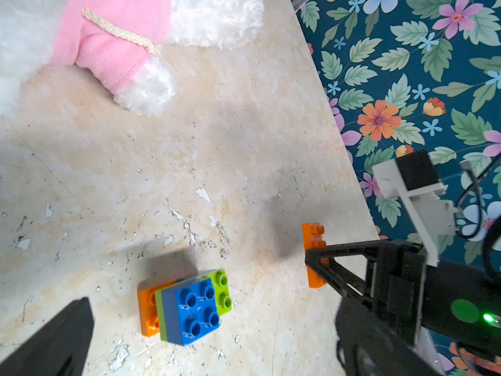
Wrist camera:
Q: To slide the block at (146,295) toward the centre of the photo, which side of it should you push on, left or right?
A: left
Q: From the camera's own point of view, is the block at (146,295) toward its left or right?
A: left
